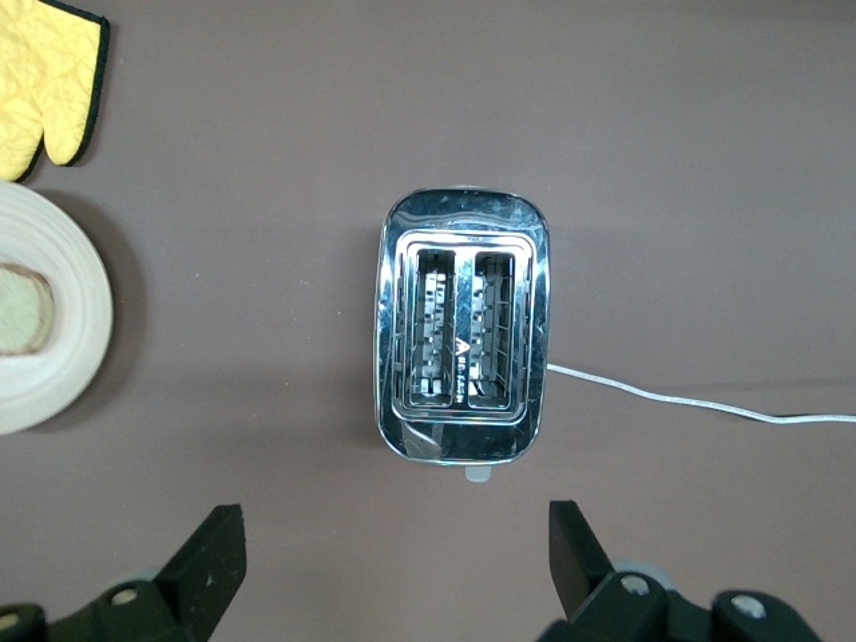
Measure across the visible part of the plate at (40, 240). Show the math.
True size ≈ 24.6 cm
Opposite edges: (56, 206), (56, 413)
Size in the image = 413 - 206 = 207 px
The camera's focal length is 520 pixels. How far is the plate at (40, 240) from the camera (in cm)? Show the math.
Depth = focal length * true size / size in the image = 520 * 24.6 / 207 = 61.8 cm
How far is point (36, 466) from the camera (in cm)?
64.4
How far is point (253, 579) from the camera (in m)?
0.652
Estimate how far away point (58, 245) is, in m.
0.598
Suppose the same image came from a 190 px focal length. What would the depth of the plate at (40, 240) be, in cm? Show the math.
Depth = focal length * true size / size in the image = 190 * 24.6 / 207 = 22.6 cm
